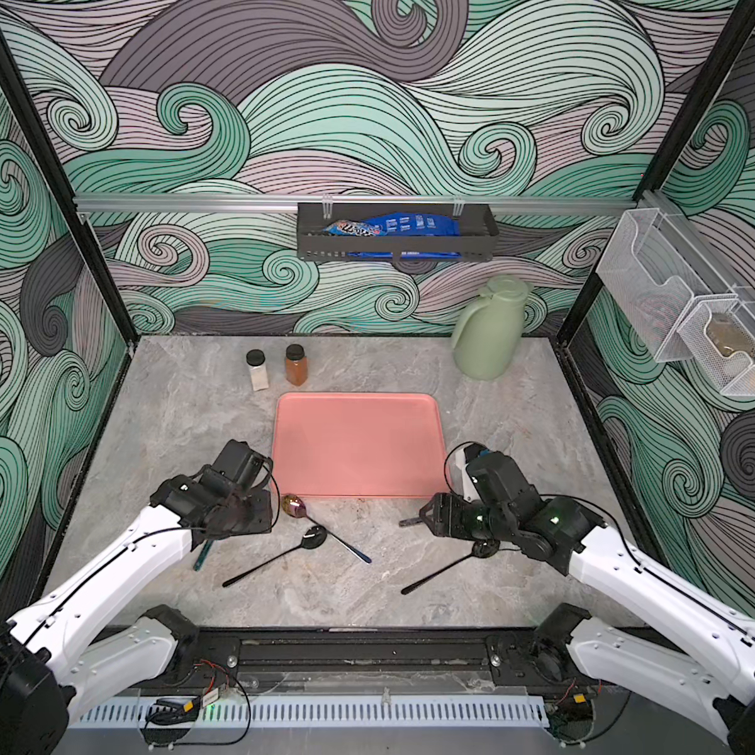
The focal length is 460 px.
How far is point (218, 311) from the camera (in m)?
1.241
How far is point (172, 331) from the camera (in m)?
1.267
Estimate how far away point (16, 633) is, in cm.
40.7
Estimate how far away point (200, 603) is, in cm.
81.0
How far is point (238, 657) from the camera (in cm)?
75.1
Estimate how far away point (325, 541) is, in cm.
86.9
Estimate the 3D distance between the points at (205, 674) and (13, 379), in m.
0.602
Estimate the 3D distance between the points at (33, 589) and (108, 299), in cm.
65.9
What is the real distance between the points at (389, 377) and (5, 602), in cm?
88.3
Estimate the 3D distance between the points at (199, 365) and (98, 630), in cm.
77.8
